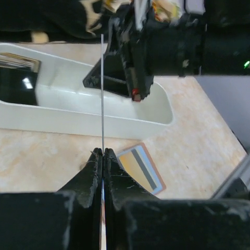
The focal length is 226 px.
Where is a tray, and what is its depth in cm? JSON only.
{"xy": [51, 125], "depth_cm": 35.5}
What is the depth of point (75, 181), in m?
0.091
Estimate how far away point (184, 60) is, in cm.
22.4
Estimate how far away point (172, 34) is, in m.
0.222
